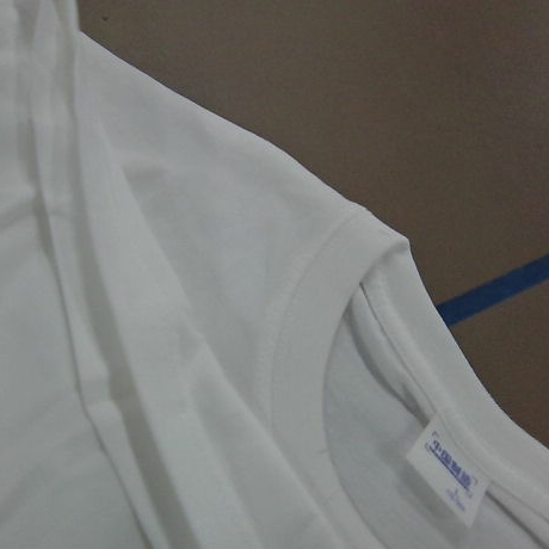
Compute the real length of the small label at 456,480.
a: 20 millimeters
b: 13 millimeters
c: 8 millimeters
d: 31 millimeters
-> d
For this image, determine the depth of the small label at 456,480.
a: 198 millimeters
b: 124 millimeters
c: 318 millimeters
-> a
